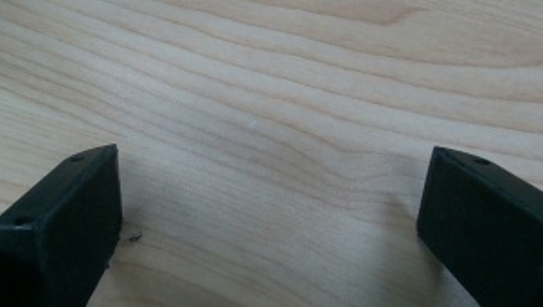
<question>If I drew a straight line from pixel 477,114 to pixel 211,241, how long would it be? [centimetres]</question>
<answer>8.8 centimetres</answer>
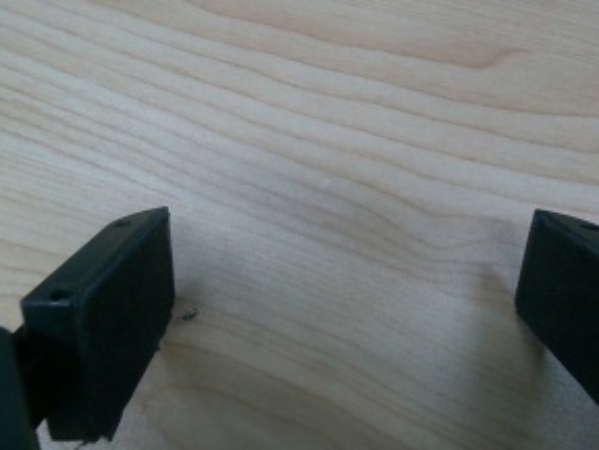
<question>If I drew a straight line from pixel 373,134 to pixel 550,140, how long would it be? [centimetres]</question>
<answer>4.8 centimetres</answer>
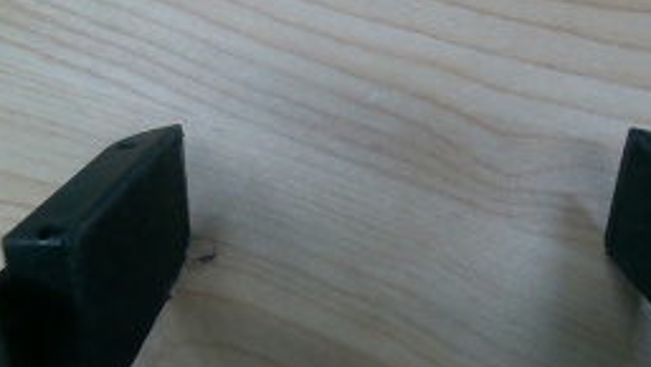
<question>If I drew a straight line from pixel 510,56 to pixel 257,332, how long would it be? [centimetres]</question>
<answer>7.7 centimetres</answer>
